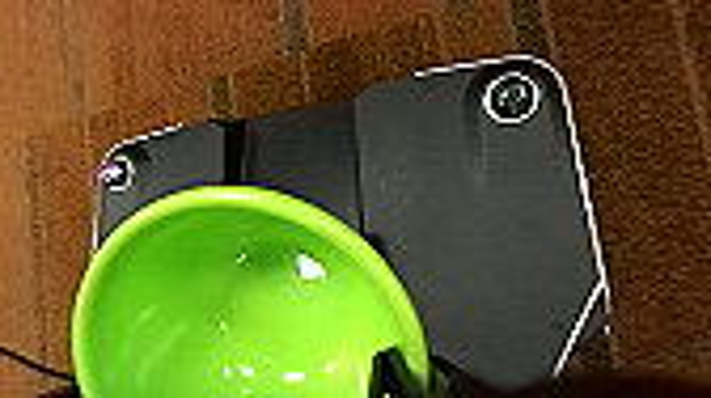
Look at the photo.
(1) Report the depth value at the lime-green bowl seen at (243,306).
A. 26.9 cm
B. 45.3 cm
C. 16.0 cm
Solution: C
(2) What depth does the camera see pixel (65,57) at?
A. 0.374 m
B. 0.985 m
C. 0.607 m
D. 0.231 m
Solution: B
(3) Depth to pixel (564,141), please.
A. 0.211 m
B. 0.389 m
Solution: B
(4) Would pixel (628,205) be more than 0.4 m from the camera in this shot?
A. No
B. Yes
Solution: B
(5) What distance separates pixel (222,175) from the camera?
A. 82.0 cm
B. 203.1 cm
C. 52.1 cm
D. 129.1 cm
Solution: C
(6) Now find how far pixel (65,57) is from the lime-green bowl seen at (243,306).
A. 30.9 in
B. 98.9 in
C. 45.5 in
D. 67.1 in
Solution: C
